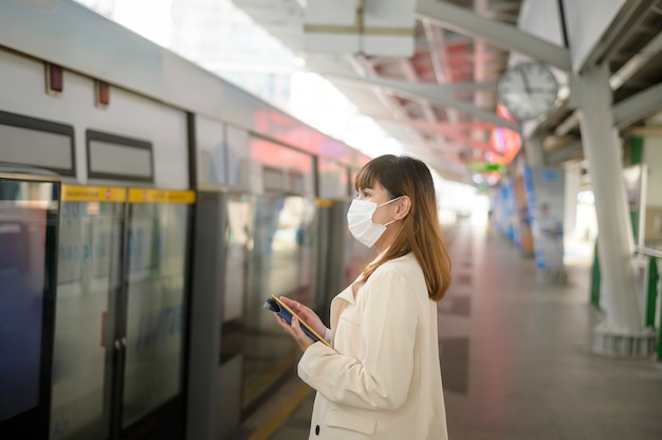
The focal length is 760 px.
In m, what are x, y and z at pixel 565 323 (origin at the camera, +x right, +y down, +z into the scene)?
(3.54, 1.56, 11.54)

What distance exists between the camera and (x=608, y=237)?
961 centimetres

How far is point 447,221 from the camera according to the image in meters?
64.8

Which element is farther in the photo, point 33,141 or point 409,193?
point 33,141

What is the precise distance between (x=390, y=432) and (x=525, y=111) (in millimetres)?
10664

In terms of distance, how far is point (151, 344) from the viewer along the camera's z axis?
15.9 ft

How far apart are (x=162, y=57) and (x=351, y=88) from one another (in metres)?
19.6

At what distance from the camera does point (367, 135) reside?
1399 inches

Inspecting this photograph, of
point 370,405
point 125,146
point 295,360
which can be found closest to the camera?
point 370,405

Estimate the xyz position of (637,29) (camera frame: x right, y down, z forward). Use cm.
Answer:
(389, -243, 971)

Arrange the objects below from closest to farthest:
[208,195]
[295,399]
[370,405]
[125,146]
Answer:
[370,405], [125,146], [208,195], [295,399]

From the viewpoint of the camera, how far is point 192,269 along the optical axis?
5.28m

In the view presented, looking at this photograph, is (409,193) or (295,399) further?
(295,399)

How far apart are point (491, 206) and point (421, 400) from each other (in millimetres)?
78754

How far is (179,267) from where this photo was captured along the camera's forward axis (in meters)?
5.23

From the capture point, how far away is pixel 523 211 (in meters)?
25.5

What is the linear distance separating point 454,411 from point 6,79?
451 centimetres

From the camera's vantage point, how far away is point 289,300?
2609 millimetres

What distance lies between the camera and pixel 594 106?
370 inches

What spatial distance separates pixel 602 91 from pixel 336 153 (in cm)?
385

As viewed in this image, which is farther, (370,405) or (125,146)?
(125,146)

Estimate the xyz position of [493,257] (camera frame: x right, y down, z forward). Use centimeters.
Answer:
(572, 132, 2694)

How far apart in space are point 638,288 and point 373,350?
337 inches
